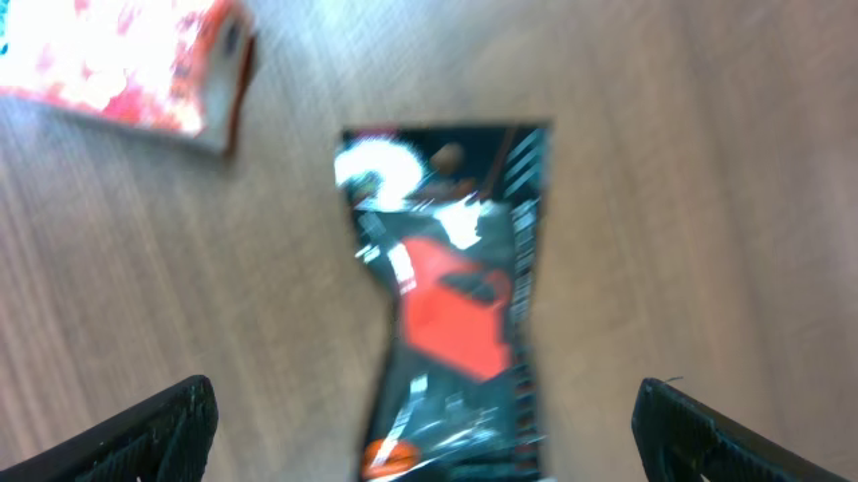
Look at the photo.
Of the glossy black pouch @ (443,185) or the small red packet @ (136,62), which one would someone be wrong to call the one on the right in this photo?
the small red packet
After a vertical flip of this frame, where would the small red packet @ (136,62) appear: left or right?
left
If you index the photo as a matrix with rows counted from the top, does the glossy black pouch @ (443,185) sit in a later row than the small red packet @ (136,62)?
yes
